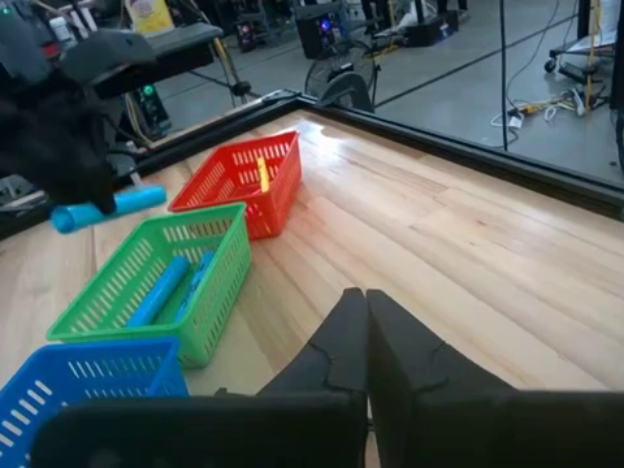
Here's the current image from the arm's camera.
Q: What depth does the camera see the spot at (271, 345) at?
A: Depth: 31.1 cm.
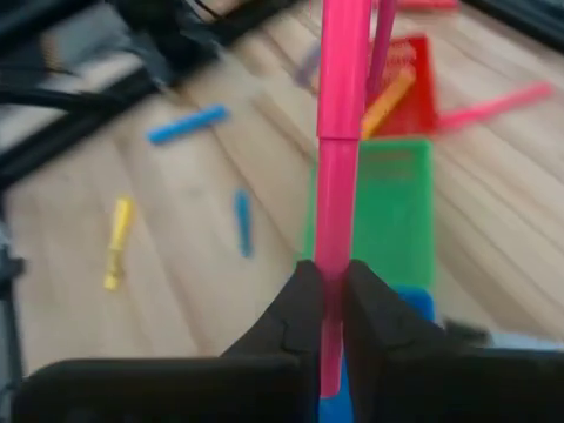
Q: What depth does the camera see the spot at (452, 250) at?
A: Depth: 36.6 cm.
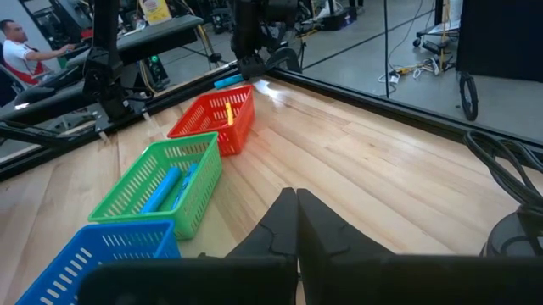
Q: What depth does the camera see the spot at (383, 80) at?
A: Depth: 250.5 cm.
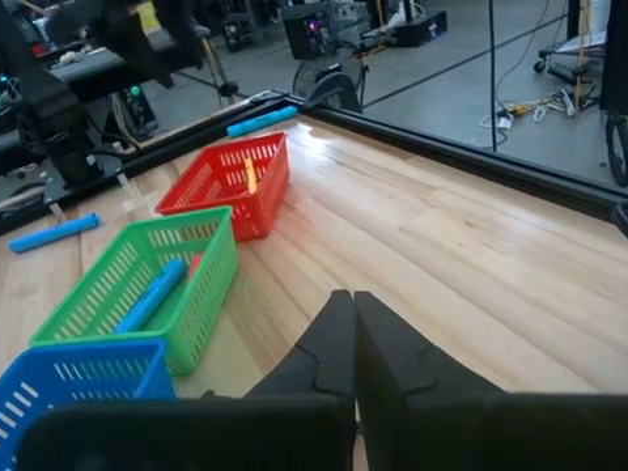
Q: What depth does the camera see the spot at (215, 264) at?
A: Depth: 34.6 cm.
